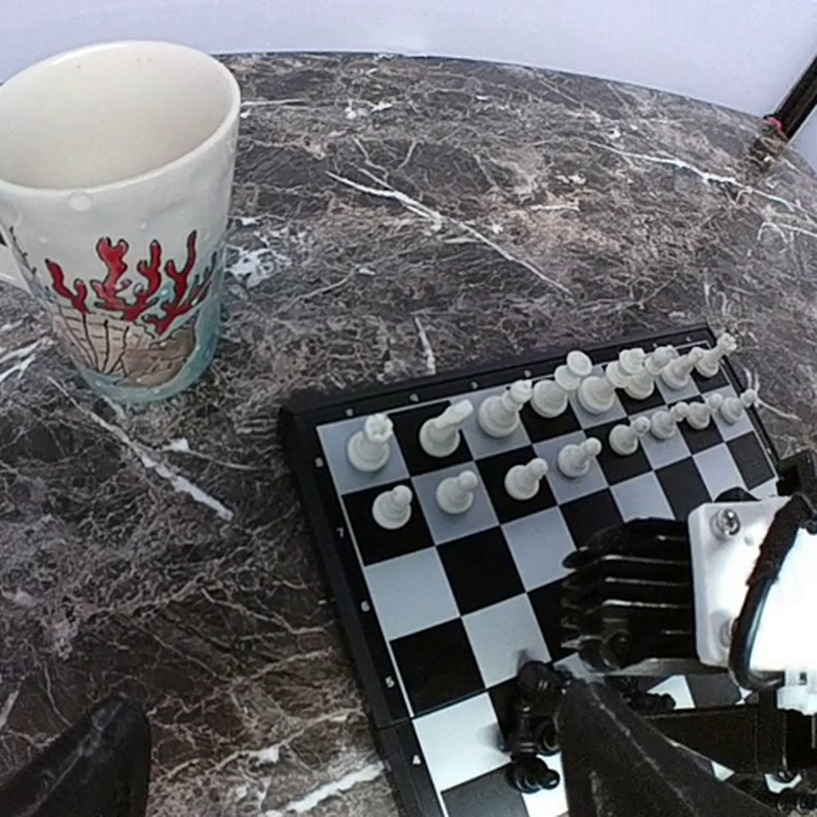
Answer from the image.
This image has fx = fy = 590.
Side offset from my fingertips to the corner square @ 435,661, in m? right: 0.034
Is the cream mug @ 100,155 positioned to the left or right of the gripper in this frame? left
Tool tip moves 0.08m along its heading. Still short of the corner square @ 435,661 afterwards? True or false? true
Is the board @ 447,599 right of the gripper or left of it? right
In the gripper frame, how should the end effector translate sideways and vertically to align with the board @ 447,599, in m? right: 0.039; down: 0.075
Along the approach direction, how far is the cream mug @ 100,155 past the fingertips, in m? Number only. 0.178
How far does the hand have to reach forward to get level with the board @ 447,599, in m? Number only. 0.116
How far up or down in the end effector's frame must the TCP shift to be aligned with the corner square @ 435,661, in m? down: 0.090
